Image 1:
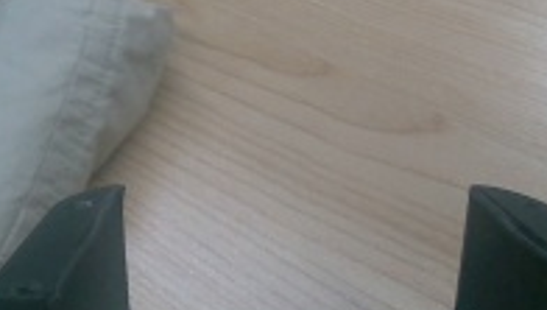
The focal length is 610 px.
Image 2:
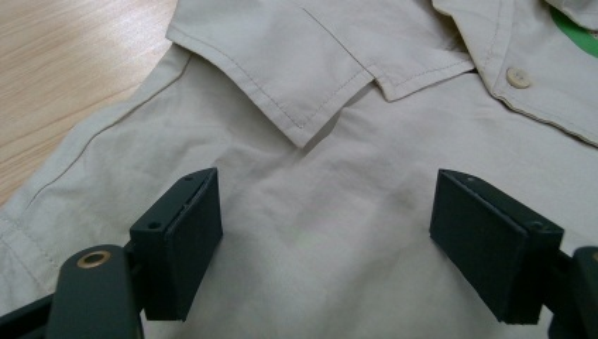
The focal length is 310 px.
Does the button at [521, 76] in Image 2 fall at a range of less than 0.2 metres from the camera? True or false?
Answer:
true
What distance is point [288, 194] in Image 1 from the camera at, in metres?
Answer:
around 0.146 metres
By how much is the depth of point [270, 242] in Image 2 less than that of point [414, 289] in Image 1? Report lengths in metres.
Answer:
0.035 metres
